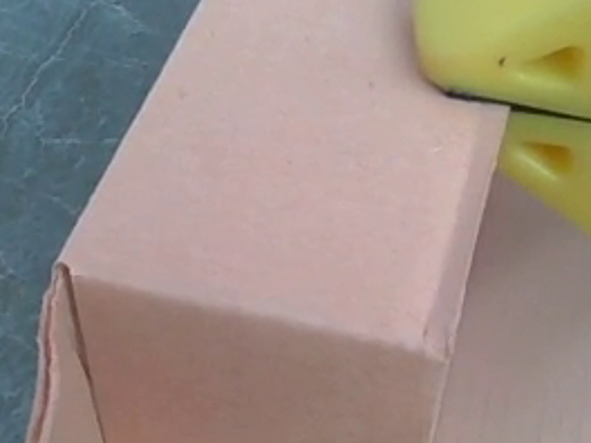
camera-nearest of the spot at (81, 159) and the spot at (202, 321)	the spot at (202, 321)
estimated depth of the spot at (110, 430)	9.1 centimeters
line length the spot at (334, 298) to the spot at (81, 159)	15.4 centimeters
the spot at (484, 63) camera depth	9.0 centimeters
